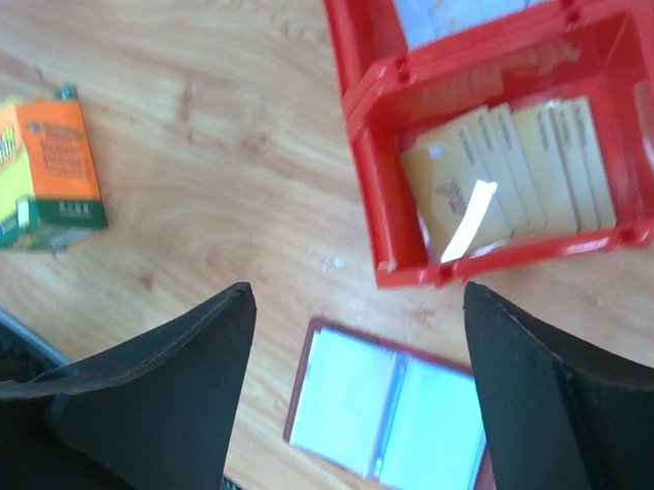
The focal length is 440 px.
Would the part of the red bin @ (543, 248) survive a crop that discards the left half of the image?
=> Yes
If this photo were cropped to just its right half, would most of the red bin @ (543, 248) survive the crop?
=> Yes
